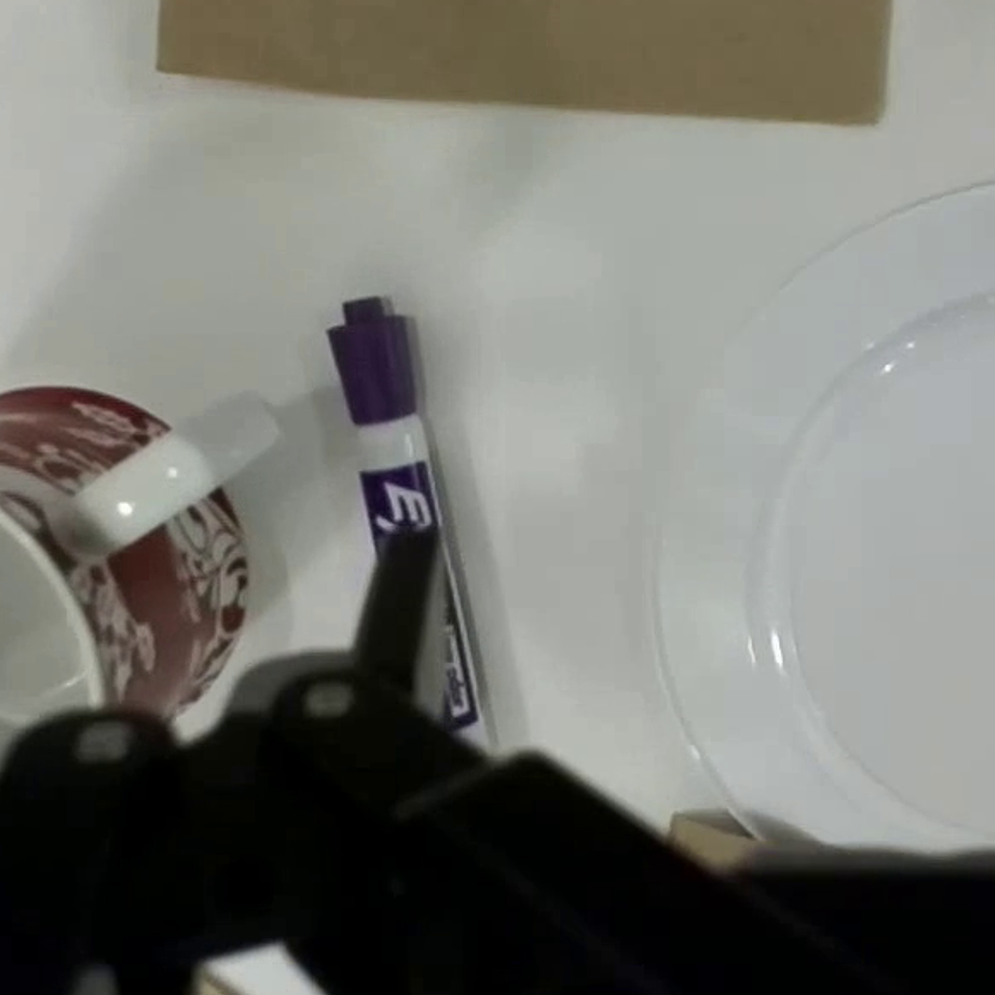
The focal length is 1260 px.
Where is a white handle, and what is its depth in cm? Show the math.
Position in the image: (216, 440)
Endpoints: (64, 545), (268, 407)
Apparent span = sqrt((268 - 64)^2 + (545 - 407)^2) = 246 px
Real span ≈ 4.4 cm
Depth = focal length * real span / apparent span = 1260 * 4.4 / 246 = 22.5 cm
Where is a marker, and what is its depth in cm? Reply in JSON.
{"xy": [369, 341], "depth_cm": 29.2}
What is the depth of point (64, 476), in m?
0.250
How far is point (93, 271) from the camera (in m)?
0.303
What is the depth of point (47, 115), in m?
0.297
